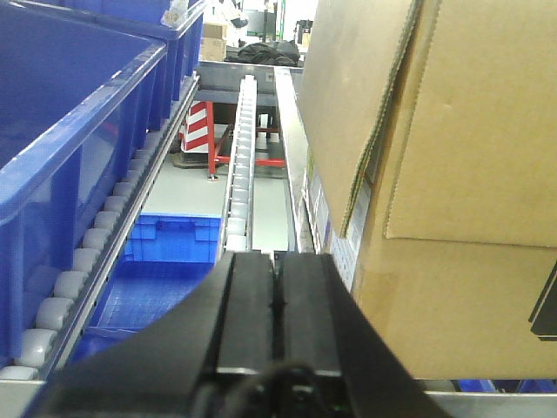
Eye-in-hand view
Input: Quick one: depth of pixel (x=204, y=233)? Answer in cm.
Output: around 111.4 centimeters
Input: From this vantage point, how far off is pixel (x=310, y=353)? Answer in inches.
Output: around 2.9 inches
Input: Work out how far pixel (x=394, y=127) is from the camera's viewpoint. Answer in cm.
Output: around 20.4 centimeters
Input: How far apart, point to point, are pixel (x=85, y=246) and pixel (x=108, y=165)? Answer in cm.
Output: around 9.8 centimeters
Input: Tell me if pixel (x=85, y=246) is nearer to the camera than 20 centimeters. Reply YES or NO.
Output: NO
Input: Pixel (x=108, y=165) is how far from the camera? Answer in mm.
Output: around 484 millimeters
